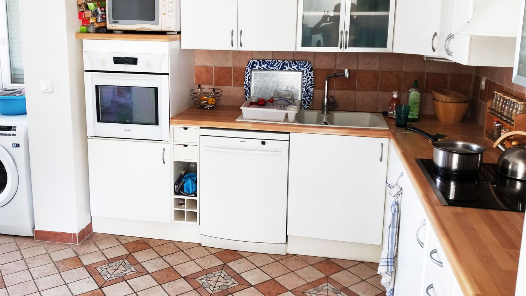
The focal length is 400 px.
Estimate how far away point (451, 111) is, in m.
2.640
